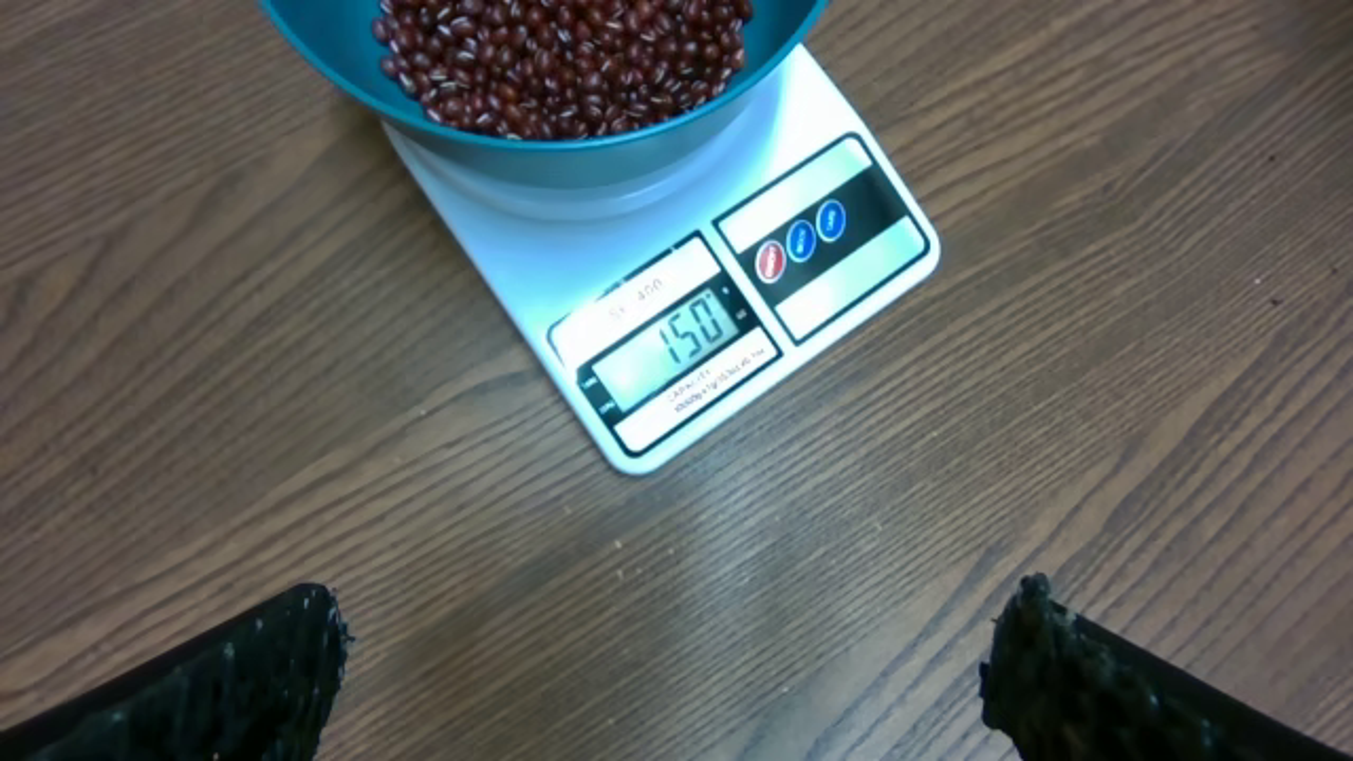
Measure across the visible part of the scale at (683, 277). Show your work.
Actual size: about 15.0 cm
Edge pixels: (506, 309), (833, 86)
Apparent size = sqrt((833 - 506)^2 + (309 - 86)^2) = 396 px
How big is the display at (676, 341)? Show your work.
Actual size: about 5.1 cm
Edge pixels: (608, 389), (724, 308)
Apparent size = sqrt((724 - 608)^2 + (389 - 308)^2) = 141 px
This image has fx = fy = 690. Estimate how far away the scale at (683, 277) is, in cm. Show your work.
Depth = focal length * actual size / apparent size = 690 * 15.0 / 396 = 26.1 cm
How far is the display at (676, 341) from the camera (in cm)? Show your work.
Depth = focal length * actual size / apparent size = 690 * 5.1 / 141 = 25.0 cm
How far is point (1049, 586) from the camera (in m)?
0.262
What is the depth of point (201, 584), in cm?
24.0
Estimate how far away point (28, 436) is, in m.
0.244
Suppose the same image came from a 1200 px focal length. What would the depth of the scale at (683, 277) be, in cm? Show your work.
Depth = focal length * actual size / apparent size = 1200 * 15.0 / 396 = 45.5 cm
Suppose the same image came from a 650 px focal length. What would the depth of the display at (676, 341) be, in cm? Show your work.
Depth = focal length * actual size / apparent size = 650 * 5.1 / 141 = 23.5 cm
